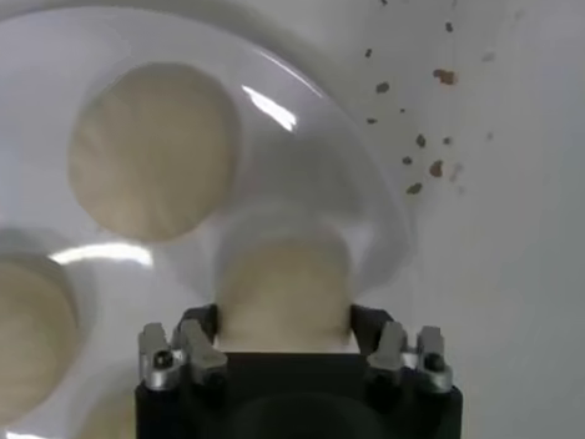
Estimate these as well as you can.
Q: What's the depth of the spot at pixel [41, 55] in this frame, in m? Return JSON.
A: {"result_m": 0.193}
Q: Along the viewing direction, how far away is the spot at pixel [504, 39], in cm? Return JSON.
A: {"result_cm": 26.2}
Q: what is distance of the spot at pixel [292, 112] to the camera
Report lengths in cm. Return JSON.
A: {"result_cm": 22.6}
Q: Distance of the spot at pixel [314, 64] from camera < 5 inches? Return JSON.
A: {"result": false}
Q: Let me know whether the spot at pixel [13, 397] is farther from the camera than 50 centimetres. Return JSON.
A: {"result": false}
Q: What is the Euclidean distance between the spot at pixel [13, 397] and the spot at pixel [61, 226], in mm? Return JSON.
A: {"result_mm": 92}
